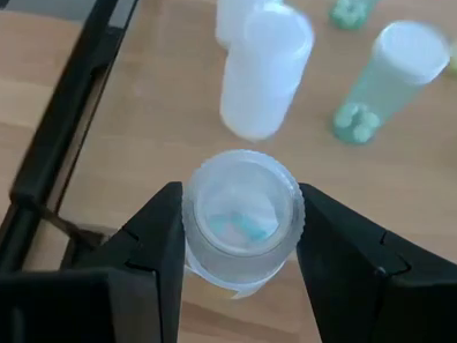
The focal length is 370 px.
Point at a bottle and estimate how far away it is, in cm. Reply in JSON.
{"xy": [410, 59], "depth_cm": 13.9}
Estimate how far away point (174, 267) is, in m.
0.085
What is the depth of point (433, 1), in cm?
24.1
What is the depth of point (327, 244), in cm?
7.6
